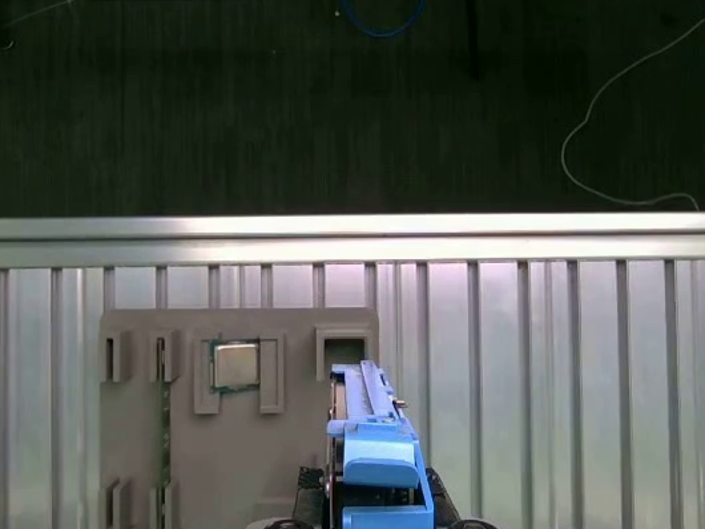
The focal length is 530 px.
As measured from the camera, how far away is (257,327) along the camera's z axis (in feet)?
1.267

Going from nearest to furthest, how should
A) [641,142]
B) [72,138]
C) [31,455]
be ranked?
[31,455] → [72,138] → [641,142]

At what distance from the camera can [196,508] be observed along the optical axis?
1.255 ft

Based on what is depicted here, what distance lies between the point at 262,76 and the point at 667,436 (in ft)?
3.557

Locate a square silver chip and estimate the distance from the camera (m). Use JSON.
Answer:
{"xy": [233, 364], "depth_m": 0.377}

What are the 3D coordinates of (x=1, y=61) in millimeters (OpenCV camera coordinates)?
(-805, -466, 1178)

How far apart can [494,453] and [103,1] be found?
4.239 feet

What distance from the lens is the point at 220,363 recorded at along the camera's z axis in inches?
14.81

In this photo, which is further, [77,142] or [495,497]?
[77,142]

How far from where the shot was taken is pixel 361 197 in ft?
4.005

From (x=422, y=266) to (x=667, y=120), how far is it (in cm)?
117.4

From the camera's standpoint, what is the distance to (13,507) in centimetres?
38.2

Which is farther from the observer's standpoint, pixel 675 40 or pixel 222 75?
pixel 675 40

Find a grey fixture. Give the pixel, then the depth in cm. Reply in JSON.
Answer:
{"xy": [248, 459], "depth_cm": 38.5}

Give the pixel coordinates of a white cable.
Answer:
[644, 60]

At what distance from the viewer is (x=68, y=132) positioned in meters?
1.185

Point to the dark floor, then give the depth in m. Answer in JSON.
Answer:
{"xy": [181, 73], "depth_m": 1.204}

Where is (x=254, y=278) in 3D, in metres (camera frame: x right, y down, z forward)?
(-0.074, 0.011, 0.398)

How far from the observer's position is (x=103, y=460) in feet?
1.247

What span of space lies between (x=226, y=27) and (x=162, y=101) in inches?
9.01

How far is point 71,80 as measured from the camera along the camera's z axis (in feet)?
3.900

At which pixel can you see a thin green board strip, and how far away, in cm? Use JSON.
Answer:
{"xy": [165, 433], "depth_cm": 38.0}
